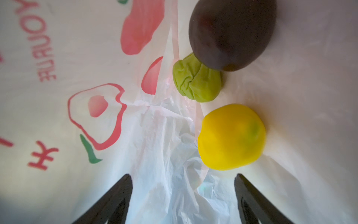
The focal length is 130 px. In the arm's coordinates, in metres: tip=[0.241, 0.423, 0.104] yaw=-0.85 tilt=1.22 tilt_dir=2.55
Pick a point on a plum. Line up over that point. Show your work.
Plum: pixel (232, 32)
Spot straight below the gripper: (243, 154)
Error right in the image: about -0.037 m
Error up in the image: about 0.082 m
Image right, in the arm's axes = (cos(yaw), sin(yaw)) = (cos(-0.85), sin(-0.85)) = (0.660, -0.751)
Image up, in the arm's axes = (-sin(yaw), cos(yaw)) = (0.751, 0.660)
Move = error right * image right + error up * image up = -0.037 * (0.660, -0.751) + 0.082 * (0.751, 0.660) = (0.037, 0.082) m
New position = tip + move = (0.241, 0.423) + (0.037, 0.082) = (0.278, 0.505) m
Distance to move = sqrt(0.037^2 + 0.082^2) = 0.090 m
Already lined up (within 0.02 m)? 0.090 >= 0.02, so no
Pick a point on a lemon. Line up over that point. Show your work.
Lemon: pixel (231, 136)
Spot straight below the gripper: (243, 154)
Error right in the image: about -0.013 m
Error up in the image: about 0.009 m
Image right, in the arm's axes = (cos(yaw), sin(yaw)) = (cos(-0.85), sin(-0.85)) = (0.660, -0.751)
Image up, in the arm's axes = (-sin(yaw), cos(yaw)) = (0.751, 0.660)
Move = error right * image right + error up * image up = -0.013 * (0.660, -0.751) + 0.009 * (0.751, 0.660) = (-0.002, 0.016) m
New position = tip + move = (0.241, 0.423) + (-0.002, 0.016) = (0.239, 0.439) m
Distance to move = sqrt((-0.002)^2 + 0.016^2) = 0.016 m
Already lined up (within 0.02 m)? 0.016 < 0.02, so yes
